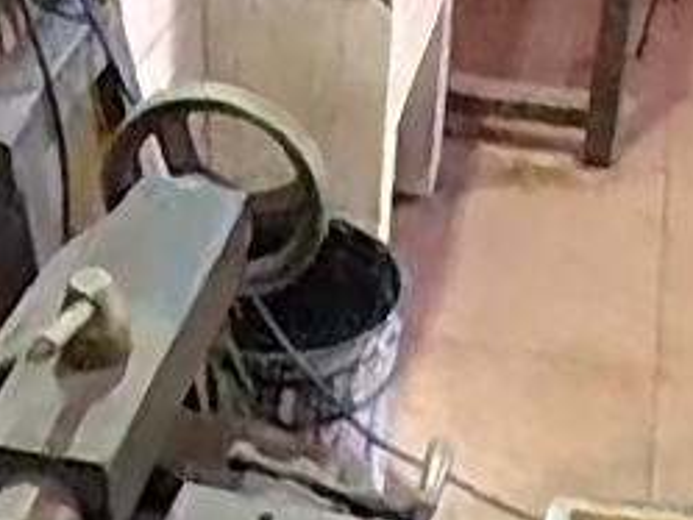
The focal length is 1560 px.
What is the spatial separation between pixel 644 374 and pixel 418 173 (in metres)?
0.596

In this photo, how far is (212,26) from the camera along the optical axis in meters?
1.894

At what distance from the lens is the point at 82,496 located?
20.12 inches

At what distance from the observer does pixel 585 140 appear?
294.1 centimetres

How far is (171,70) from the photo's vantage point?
72.47 inches

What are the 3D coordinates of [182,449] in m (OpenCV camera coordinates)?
(-0.069, 0.079, 0.666)

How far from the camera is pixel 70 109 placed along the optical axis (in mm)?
1308

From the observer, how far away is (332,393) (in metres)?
1.702

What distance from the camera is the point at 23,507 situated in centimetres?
50.2

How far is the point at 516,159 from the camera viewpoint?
9.281 feet

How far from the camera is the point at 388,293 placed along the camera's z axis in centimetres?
186.5

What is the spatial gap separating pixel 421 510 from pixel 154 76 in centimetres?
128.9

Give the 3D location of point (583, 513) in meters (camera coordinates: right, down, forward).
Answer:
(0.140, 0.150, 0.921)

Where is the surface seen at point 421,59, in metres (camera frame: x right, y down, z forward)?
(0.114, -0.304, 2.356)

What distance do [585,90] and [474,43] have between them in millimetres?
315
